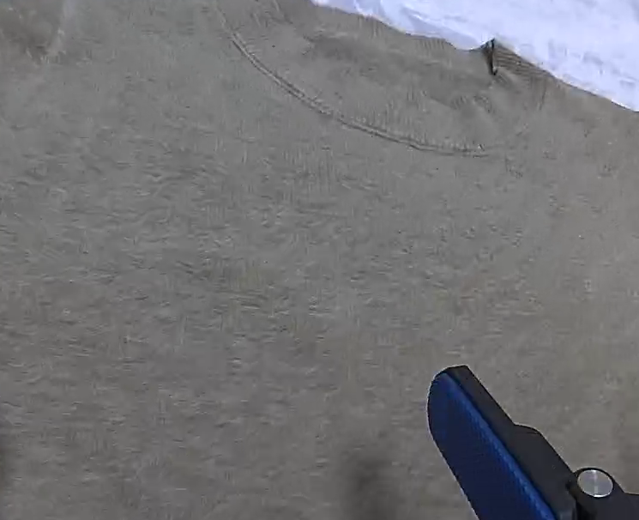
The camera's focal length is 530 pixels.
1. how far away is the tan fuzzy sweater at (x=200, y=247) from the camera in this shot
Somewhere near 6.7in.
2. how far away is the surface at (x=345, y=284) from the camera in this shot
Somewhere near 7.1in.
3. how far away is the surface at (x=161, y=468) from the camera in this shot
Somewhere near 5.1in.
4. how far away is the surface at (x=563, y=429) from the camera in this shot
Somewhere near 6.6in.
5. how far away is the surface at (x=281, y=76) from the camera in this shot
Somewhere near 8.7in.
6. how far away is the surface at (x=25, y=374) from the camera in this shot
Somewhere near 5.2in.
